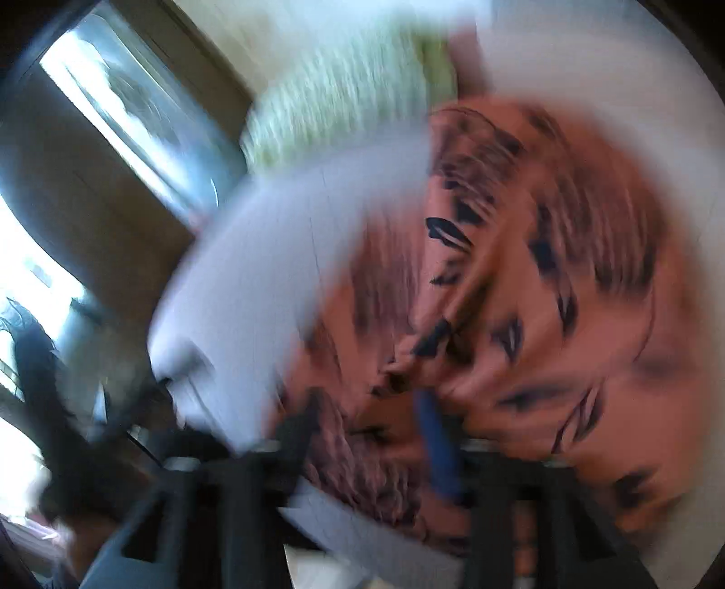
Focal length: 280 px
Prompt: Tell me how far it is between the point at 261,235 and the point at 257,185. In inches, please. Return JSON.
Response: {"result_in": 10.6}

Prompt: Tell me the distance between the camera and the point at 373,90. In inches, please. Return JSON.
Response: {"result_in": 14.5}

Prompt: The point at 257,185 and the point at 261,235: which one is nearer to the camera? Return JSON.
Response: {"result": "point at 261,235"}

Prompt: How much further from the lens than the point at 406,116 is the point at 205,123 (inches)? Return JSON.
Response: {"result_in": 10.5}

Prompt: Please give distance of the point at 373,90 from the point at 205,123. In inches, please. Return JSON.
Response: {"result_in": 26.6}

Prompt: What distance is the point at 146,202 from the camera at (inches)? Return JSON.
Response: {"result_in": 24.8}

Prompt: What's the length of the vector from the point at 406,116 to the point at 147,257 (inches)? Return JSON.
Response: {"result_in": 34.1}

